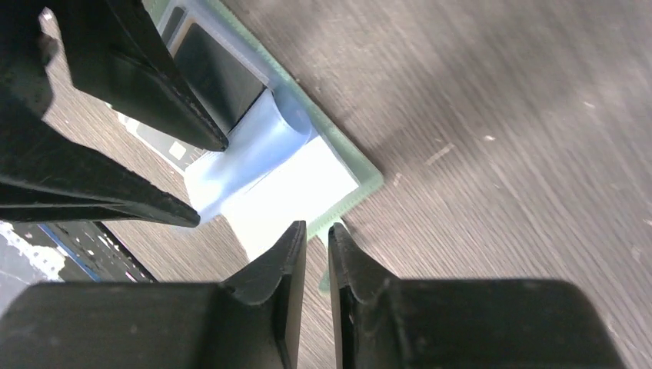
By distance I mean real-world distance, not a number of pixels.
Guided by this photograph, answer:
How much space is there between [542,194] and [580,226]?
27 millimetres

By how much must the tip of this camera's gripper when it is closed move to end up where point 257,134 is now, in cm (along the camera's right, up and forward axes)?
(-3.0, 4.6, 2.3)

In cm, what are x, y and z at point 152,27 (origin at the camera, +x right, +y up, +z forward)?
(-6.8, 6.5, 13.2)

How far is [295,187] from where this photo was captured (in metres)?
0.21

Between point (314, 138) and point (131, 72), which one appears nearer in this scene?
point (131, 72)

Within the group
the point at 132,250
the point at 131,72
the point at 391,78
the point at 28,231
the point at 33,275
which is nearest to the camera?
the point at 131,72

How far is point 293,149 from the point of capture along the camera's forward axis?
176 mm

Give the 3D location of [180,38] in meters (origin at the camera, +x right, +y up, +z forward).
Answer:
(-0.073, 0.078, 0.170)

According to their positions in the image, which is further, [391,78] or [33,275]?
[33,275]

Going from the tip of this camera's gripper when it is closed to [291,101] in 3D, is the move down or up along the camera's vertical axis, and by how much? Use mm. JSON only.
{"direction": "up", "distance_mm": 64}

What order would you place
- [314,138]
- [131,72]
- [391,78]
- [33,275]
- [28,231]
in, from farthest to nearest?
[33,275]
[28,231]
[314,138]
[391,78]
[131,72]

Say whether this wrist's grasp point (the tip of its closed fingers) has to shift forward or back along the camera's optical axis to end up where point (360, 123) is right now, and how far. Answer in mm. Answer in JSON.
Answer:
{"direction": "forward", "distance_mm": 31}

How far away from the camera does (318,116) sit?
0.597 feet

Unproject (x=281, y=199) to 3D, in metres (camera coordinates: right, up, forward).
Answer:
(-0.026, -0.007, 0.215)

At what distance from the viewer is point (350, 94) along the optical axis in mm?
175

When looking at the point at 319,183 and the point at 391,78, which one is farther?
the point at 319,183

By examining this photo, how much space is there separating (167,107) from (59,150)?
0.195 feet

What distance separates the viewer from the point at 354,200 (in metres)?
0.20

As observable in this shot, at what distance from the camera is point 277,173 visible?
20.6 centimetres

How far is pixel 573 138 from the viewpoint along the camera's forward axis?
0.504ft

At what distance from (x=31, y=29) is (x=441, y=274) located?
22.6 centimetres

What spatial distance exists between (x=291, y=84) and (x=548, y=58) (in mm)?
120

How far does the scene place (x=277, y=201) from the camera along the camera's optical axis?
0.708 ft

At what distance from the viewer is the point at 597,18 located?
0.13 m

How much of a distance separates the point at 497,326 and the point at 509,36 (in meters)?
0.15

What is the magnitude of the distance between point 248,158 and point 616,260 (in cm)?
20.0

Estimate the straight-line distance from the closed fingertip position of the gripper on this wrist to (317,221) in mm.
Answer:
65
